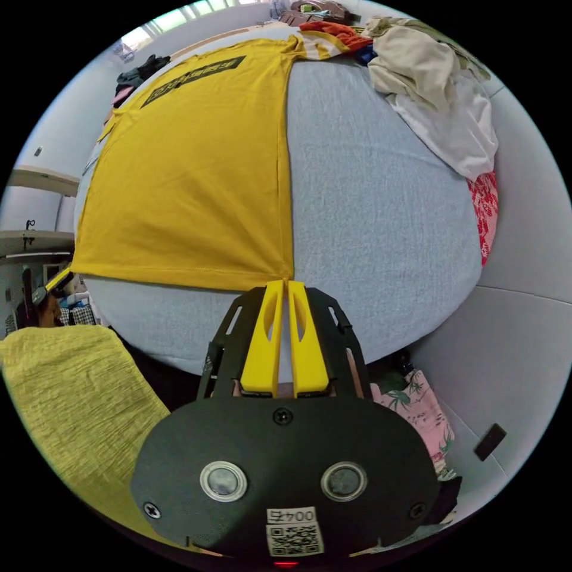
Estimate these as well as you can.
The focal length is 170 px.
1. How far does the spot at pixel (332, 254) lie from the point of view of this shot? (Unit: metres) Round it. Format: JSON
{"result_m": 0.20}
2. How far does the spot at pixel (322, 266) lie from the point of view of this shot? (Unit: metres) Round it. Format: JSON
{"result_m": 0.20}
3. How far does the spot at pixel (386, 214) lie from the point of view of this shot? (Unit: metres) Round it. Format: JSON
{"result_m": 0.18}
4. How far does the spot at pixel (329, 248) lie from the point of view of this shot? (Unit: metres) Round it. Format: JSON
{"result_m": 0.20}
